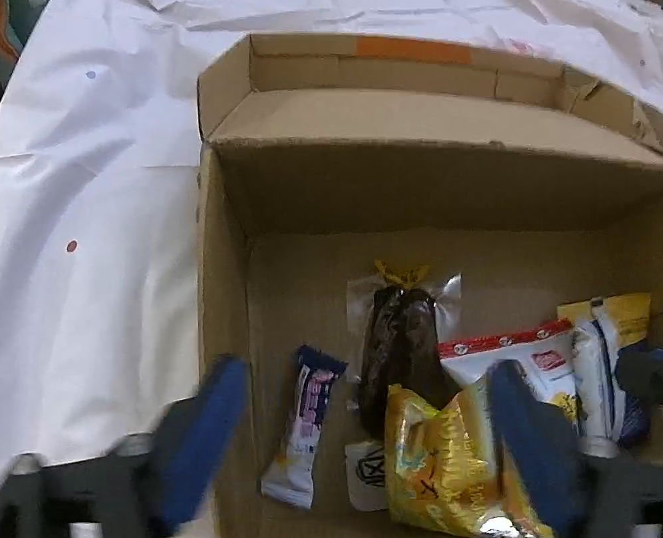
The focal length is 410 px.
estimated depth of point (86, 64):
312 mm
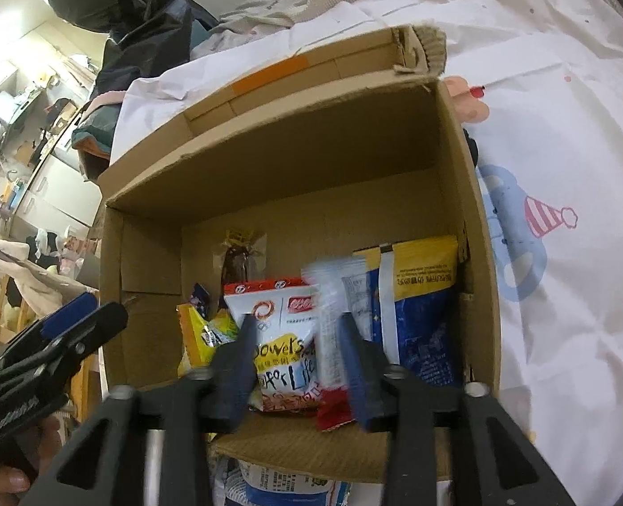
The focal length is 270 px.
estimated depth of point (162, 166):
169 mm
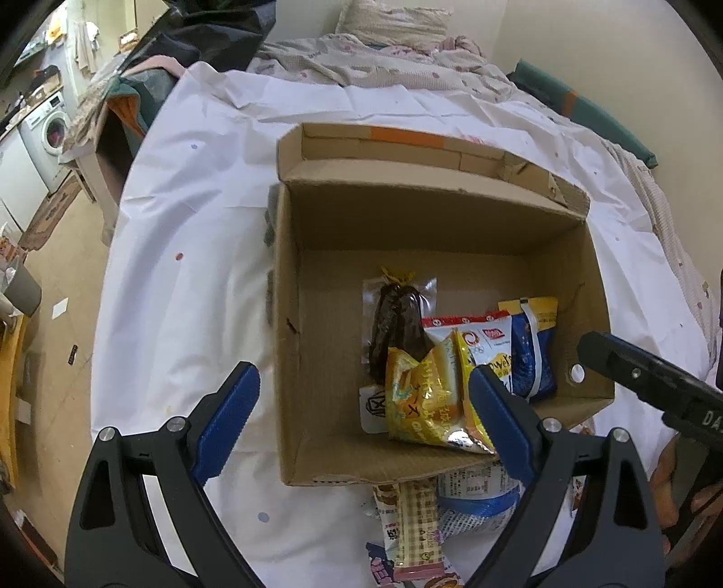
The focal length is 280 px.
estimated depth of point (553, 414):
186 mm
